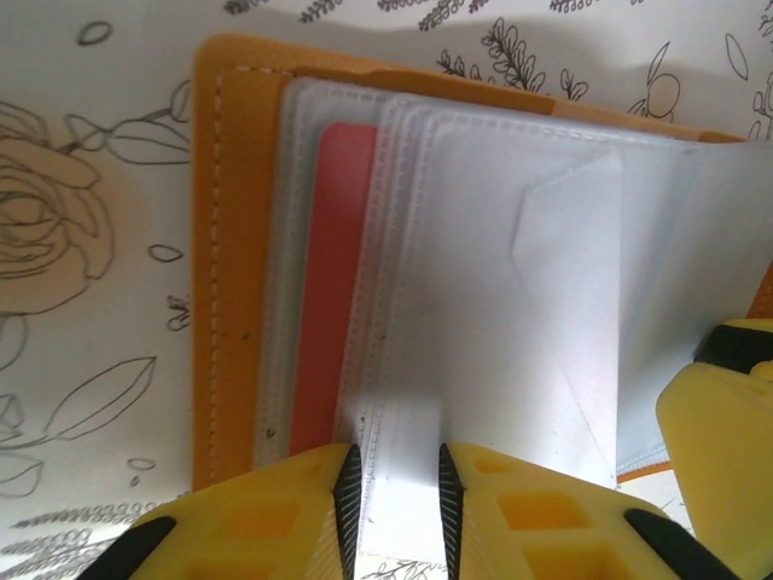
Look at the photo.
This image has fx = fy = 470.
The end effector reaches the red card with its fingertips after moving 0.5 inches to the left, 1.5 inches up and 0.0 inches forward.
